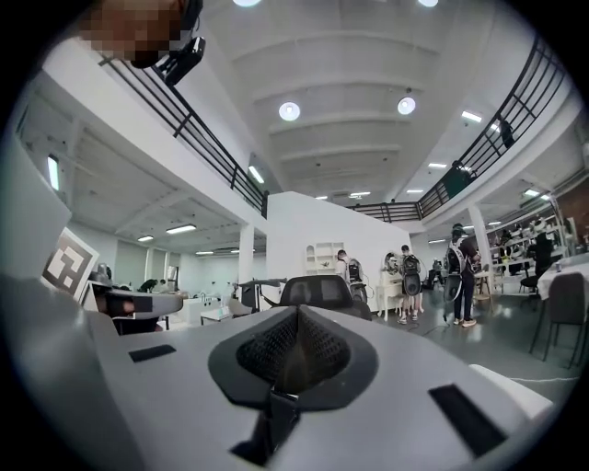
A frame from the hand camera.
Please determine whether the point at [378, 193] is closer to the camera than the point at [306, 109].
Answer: No
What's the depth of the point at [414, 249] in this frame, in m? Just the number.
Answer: 4.52
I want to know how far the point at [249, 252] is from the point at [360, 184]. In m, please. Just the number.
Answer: 6.38
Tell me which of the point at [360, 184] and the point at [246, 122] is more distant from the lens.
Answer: point at [360, 184]
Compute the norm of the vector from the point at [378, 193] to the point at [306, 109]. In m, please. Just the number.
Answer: 5.33
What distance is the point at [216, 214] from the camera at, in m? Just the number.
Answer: 3.27
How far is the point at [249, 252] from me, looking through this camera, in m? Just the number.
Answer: 3.20
